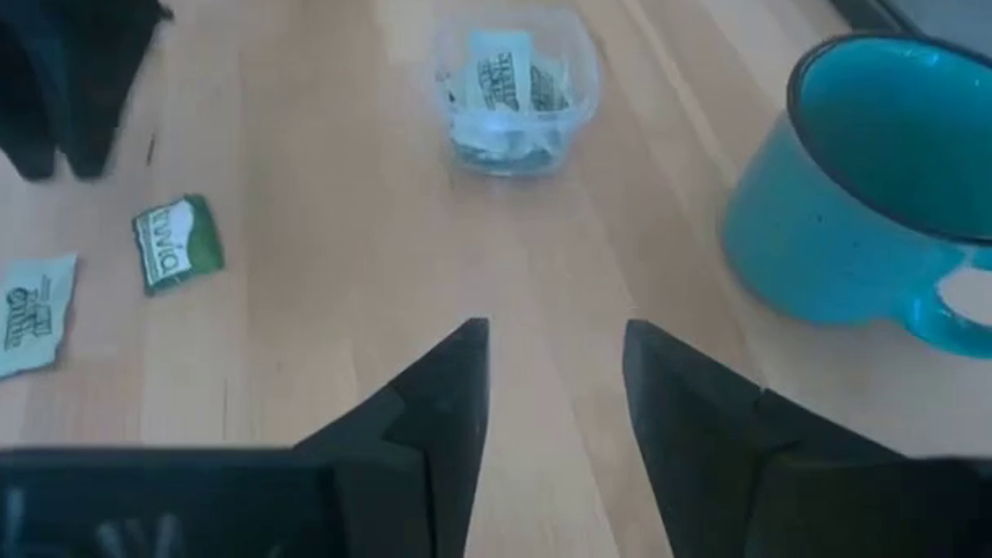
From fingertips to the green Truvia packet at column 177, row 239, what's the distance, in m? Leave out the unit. 0.245
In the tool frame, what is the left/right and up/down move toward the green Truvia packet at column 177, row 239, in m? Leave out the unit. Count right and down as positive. [-0.181, 0.028]
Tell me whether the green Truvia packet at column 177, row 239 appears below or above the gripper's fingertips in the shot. above
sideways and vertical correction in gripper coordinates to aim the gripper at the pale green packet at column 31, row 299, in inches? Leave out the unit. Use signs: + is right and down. [-9.4, 2.0]
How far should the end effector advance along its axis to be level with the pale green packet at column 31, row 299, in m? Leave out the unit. 0.134
